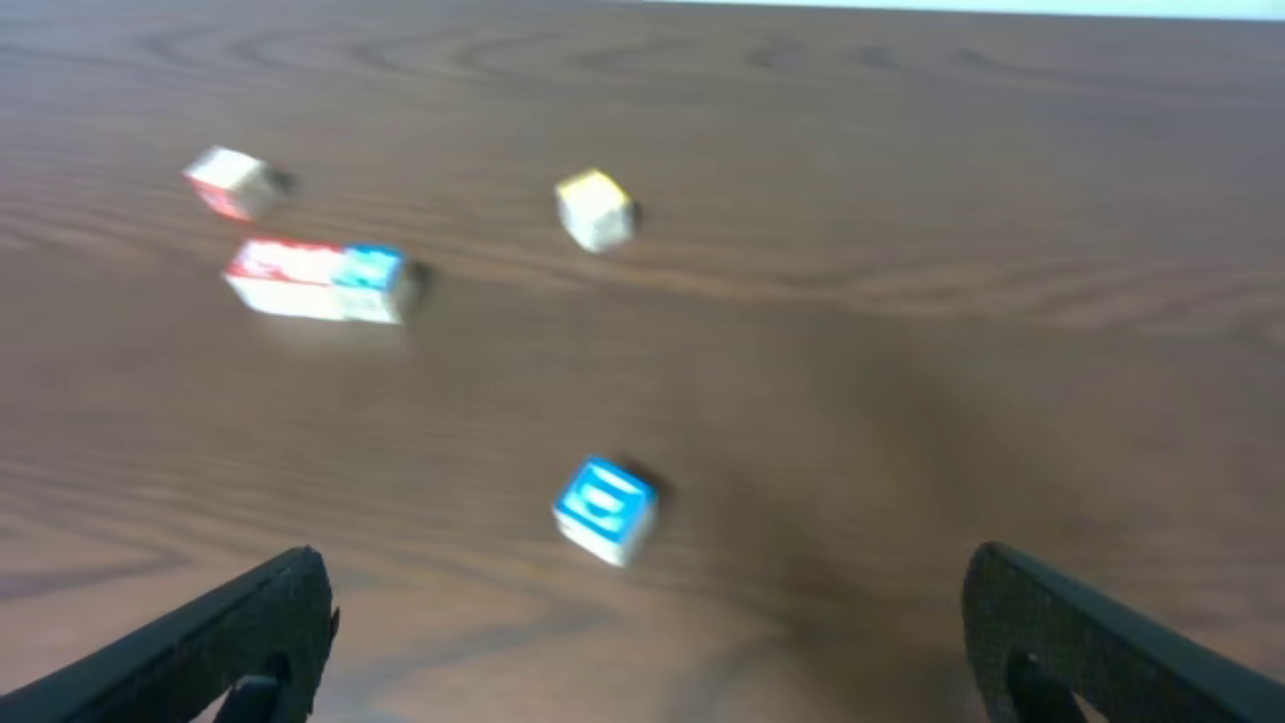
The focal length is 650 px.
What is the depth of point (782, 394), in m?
0.33
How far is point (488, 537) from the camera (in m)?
0.29
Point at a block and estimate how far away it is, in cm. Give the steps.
Pixel: (233, 179)
Edges: (211, 207), (258, 160)
Apparent size = sqrt((258 - 211)^2 + (207 - 160)^2) = 66 px
Actual size: about 4.4 cm
Distance = focal length * actual size / apparent size = 650 * 4.4 / 66 = 43.3 cm
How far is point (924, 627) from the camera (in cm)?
26.5
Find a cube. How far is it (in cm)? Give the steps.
Pixel: (595, 207)
Edges: (578, 176), (613, 246)
Apparent size = sqrt((613 - 578)^2 + (246 - 176)^2) = 78 px
Actual size: about 4.6 cm
Distance = focal length * actual size / apparent size = 650 * 4.6 / 78 = 38.3 cm
